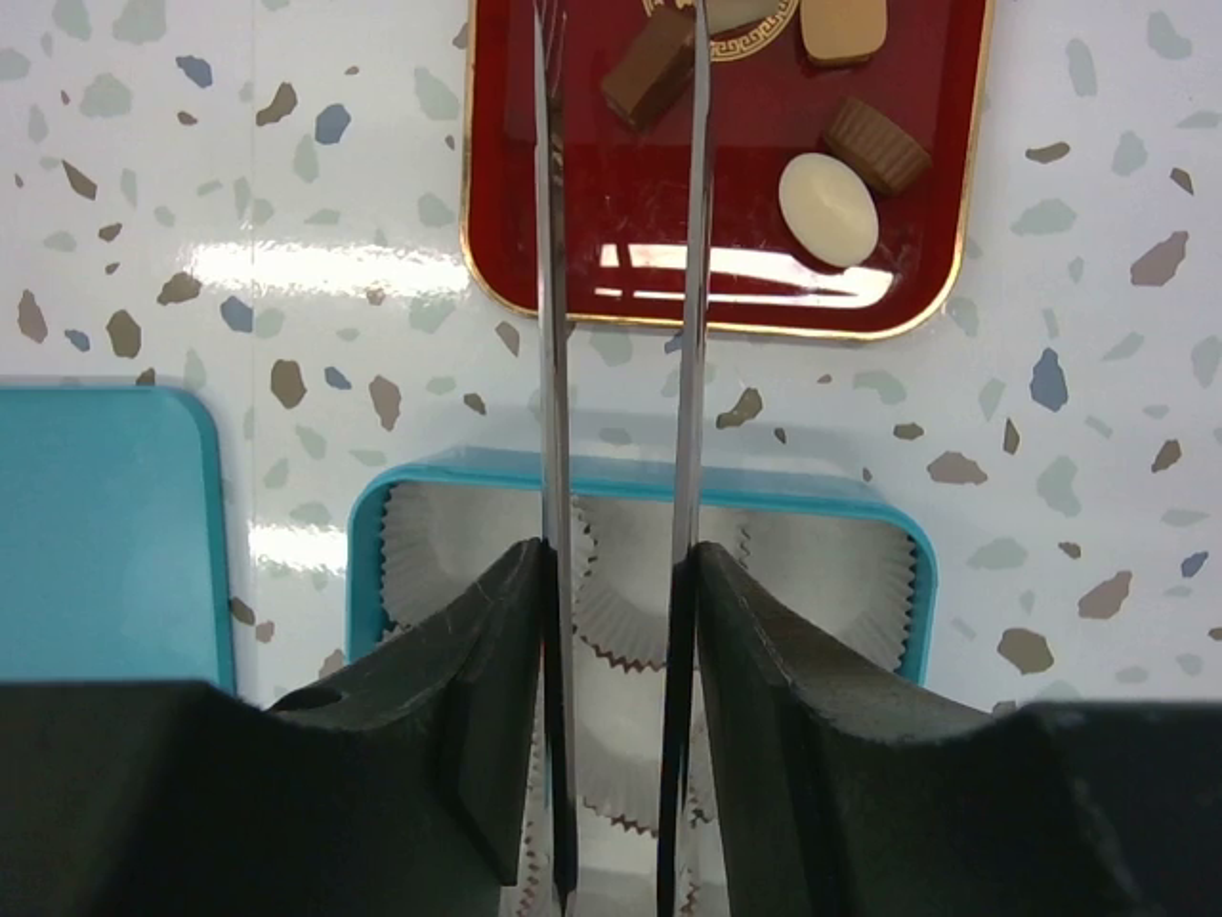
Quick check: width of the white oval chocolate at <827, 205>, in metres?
I'd say 0.028 metres.
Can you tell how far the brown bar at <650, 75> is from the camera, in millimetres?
Estimated at 243 millimetres.
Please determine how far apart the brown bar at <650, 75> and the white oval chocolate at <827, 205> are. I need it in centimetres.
It comes to 7.2 centimetres.
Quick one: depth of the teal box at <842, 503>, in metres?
I'd estimate 0.225 metres.
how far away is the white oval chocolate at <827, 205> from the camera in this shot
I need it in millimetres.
243 millimetres.
